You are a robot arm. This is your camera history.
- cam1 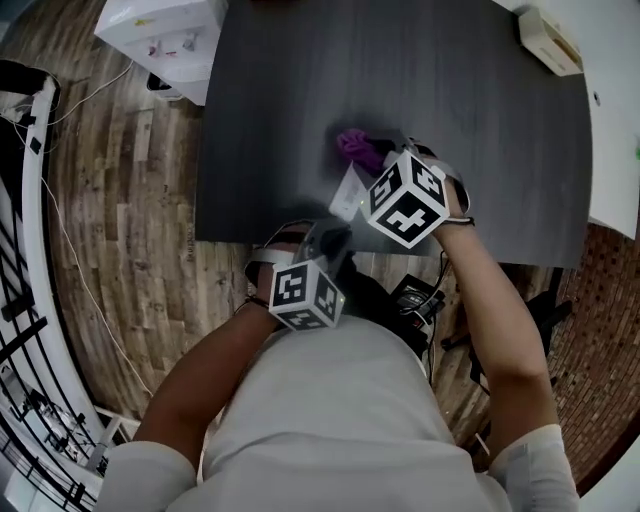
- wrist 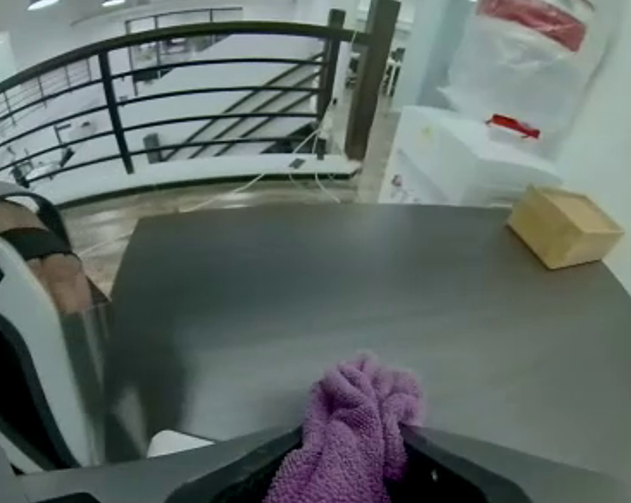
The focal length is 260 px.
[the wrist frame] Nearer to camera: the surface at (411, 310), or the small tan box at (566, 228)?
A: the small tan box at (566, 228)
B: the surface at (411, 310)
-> B
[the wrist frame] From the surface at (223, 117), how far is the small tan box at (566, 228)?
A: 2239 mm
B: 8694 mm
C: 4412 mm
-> A
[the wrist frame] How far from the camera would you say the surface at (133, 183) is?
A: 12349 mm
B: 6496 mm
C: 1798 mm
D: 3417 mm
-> C
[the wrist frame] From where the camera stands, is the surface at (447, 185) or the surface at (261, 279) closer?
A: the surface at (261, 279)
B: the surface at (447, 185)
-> A
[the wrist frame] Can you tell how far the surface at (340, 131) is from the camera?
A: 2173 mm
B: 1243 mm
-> A
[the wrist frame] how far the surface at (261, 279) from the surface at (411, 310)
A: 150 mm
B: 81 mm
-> A
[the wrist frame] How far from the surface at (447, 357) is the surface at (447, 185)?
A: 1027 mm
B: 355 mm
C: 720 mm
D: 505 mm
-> B
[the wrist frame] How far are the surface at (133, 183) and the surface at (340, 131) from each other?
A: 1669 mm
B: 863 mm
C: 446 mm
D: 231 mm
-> A
